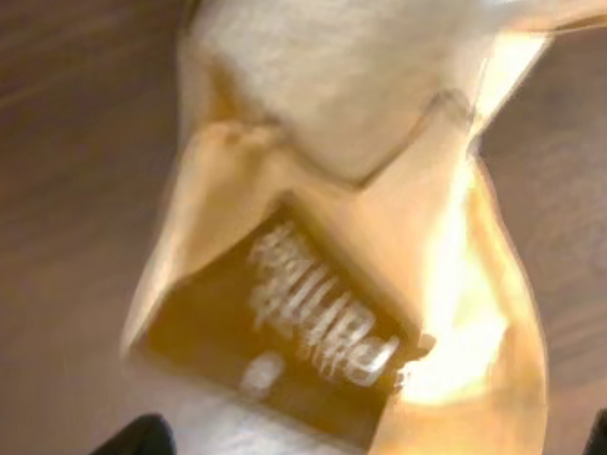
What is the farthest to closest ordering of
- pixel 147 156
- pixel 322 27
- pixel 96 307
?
1. pixel 96 307
2. pixel 147 156
3. pixel 322 27

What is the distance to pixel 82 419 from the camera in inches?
9.48

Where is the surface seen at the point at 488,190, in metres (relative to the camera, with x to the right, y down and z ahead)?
(0.061, -0.012, 0.188)

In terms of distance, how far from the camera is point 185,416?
0.236 metres

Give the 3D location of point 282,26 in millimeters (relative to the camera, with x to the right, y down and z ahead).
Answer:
(-5, -58, 174)

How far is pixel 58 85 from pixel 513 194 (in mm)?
145

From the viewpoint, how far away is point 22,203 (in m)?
0.207

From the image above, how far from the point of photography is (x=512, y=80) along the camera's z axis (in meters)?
0.173

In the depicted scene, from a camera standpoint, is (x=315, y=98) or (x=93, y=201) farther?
(x=93, y=201)

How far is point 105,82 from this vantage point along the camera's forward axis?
0.189 metres

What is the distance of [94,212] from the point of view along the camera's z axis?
206 millimetres

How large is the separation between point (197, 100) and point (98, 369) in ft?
0.360

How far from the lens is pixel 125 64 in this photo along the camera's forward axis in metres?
0.186

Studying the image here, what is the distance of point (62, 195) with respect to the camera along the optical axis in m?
0.205

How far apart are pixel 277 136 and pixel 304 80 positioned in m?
0.019

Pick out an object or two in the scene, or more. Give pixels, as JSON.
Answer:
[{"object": "crinkly amber plastic pouch", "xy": [353, 257]}]

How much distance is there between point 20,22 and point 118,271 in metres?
0.081

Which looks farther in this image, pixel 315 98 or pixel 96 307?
pixel 96 307
